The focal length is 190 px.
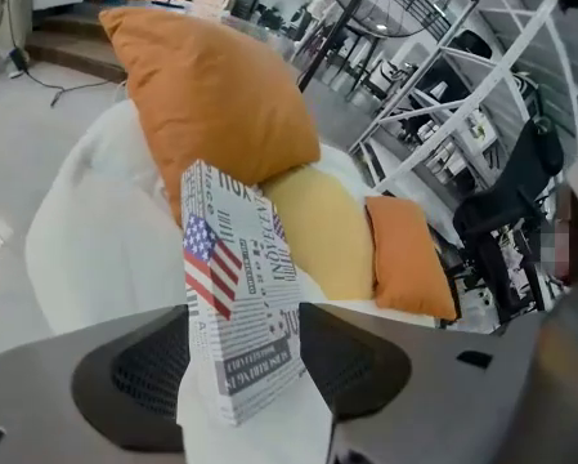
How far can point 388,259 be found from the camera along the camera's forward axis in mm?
426

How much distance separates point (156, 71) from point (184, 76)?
4.4cm

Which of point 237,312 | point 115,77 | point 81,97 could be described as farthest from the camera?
point 115,77

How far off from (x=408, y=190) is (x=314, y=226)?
1.107 metres

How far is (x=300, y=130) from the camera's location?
1.390 ft

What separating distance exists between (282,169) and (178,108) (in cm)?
27.0

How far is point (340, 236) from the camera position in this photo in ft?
1.449

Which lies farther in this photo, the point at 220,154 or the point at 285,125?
the point at 285,125

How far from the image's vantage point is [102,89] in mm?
482

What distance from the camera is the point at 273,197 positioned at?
42.1 centimetres

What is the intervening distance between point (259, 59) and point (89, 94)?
853 mm

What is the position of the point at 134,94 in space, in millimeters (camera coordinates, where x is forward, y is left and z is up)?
(177, 211, 193)

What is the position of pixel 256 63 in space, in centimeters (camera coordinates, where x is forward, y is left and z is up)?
(28.8, 4.8, 32.0)

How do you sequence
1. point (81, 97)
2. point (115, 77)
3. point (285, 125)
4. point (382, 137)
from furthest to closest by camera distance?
point (382, 137) → point (115, 77) → point (81, 97) → point (285, 125)

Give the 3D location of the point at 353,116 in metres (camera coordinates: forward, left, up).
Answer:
(1.348, -0.528, 0.868)

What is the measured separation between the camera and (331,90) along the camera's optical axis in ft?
3.983

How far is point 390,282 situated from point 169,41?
568 millimetres

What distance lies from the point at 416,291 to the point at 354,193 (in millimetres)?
336

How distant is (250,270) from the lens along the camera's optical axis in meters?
0.202

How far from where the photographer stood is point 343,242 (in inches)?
17.24

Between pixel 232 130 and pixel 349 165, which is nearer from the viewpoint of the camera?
pixel 232 130

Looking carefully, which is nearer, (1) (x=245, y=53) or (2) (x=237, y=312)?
(2) (x=237, y=312)

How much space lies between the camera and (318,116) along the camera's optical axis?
53.76 inches
